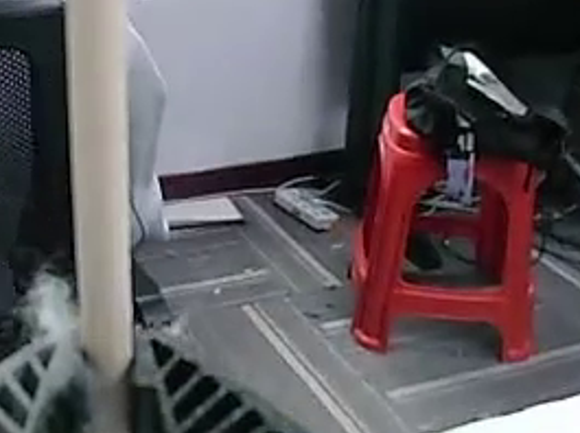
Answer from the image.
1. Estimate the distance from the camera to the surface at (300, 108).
2.6 metres
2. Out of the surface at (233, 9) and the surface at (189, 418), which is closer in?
the surface at (189, 418)
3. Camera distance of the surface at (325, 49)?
2.5 metres
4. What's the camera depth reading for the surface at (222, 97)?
2.5 metres
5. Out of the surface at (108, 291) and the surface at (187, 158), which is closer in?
the surface at (108, 291)
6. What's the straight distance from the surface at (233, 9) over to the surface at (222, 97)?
0.2 metres
